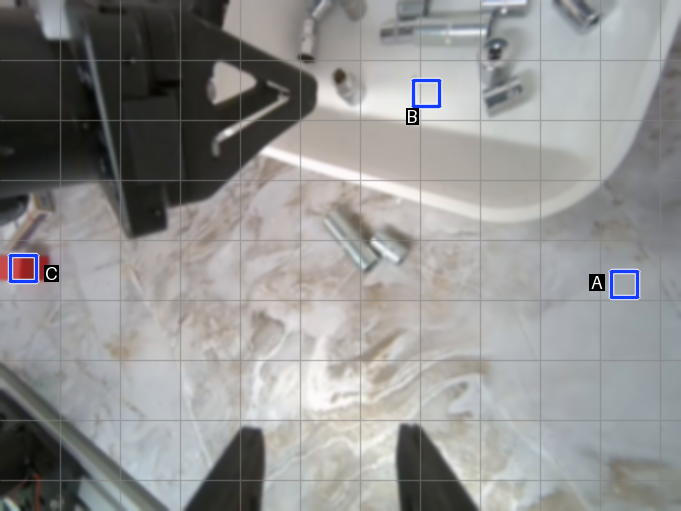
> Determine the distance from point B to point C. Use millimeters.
485 mm
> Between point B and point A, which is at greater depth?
Point B
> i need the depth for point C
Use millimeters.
418 mm
